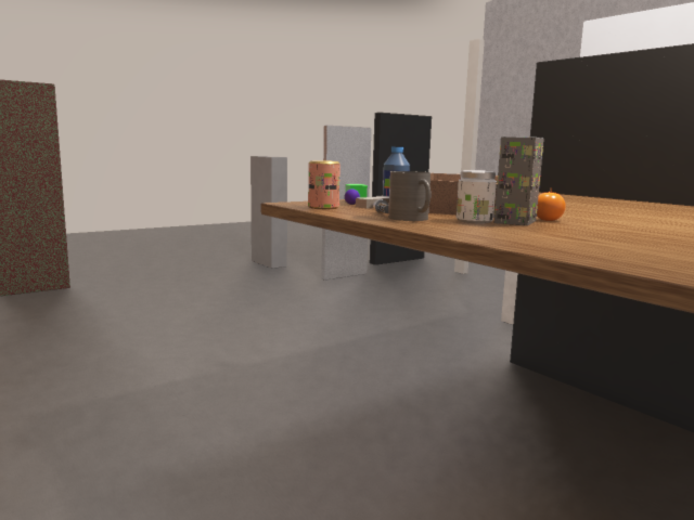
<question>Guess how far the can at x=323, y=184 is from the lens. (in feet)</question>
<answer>approx. 4.2ft</answer>
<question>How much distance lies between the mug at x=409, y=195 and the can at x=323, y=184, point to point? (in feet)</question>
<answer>approx. 0.8ft</answer>
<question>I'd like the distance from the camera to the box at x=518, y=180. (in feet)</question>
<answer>approx. 3.6ft</answer>
